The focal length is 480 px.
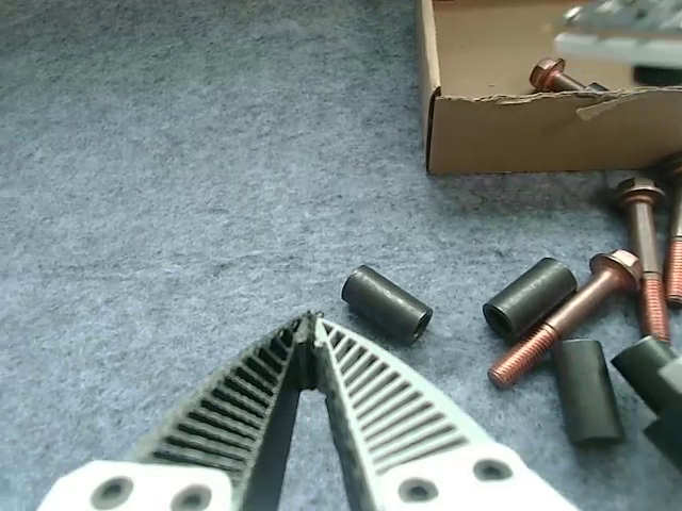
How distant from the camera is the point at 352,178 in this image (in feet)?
0.81

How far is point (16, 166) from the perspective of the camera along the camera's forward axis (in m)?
0.28

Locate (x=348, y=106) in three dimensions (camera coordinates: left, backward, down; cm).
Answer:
(-0.4, -27.5, -8.4)

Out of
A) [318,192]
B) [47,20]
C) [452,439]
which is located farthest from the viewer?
[47,20]

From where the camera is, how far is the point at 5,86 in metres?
0.32

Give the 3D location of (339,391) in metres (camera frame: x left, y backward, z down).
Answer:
(0.001, -0.100, 0.029)

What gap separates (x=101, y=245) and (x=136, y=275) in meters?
0.03

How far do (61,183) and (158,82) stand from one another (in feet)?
0.29

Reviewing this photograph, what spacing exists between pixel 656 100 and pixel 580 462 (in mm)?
143

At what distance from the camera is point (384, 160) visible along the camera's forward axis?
25.0cm

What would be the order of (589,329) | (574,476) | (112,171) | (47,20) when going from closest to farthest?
1. (574,476)
2. (589,329)
3. (112,171)
4. (47,20)

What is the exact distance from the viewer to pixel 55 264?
0.766ft

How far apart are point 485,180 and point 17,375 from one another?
8.95 inches

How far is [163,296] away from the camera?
0.714ft

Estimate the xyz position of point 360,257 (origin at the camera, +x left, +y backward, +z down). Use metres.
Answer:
(-0.009, -0.219, 0.001)

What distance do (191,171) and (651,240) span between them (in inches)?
8.67

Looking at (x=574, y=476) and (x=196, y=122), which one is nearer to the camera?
(x=574, y=476)

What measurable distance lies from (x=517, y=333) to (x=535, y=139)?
3.53 inches

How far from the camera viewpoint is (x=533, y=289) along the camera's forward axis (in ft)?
0.60

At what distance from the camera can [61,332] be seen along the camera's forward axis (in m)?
0.21

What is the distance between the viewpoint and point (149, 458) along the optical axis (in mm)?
79

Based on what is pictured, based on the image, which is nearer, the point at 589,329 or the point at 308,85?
the point at 589,329
